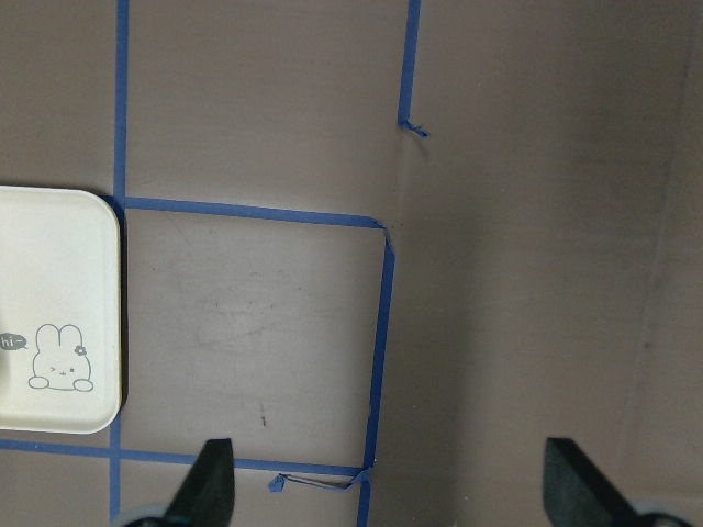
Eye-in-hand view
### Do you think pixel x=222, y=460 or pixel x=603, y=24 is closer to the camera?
Pixel x=222, y=460.

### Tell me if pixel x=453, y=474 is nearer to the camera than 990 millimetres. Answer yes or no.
Yes.

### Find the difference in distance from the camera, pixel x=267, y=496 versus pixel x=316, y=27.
67 millimetres.

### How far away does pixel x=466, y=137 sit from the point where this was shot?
437 millimetres.

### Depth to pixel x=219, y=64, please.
426 millimetres.

